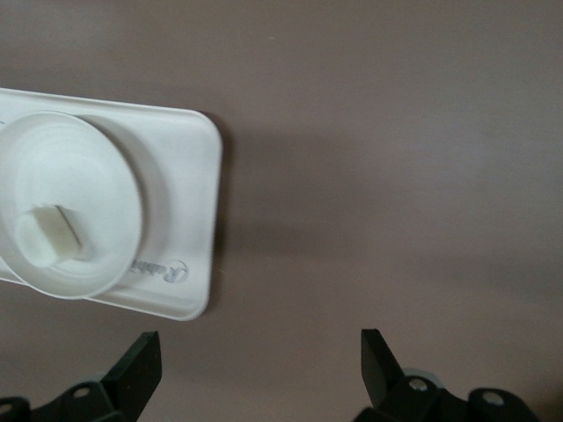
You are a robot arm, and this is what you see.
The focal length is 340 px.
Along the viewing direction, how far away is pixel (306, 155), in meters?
I'd say 0.325 meters.
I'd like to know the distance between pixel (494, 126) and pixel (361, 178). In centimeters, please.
Somewhere around 12.0 centimeters.
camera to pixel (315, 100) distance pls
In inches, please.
Roughly 12.4 inches.
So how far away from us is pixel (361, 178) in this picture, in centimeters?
About 31.9 centimeters from the camera.
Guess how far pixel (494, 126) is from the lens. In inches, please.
11.4 inches or so.
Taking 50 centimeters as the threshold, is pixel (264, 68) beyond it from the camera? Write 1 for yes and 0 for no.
0
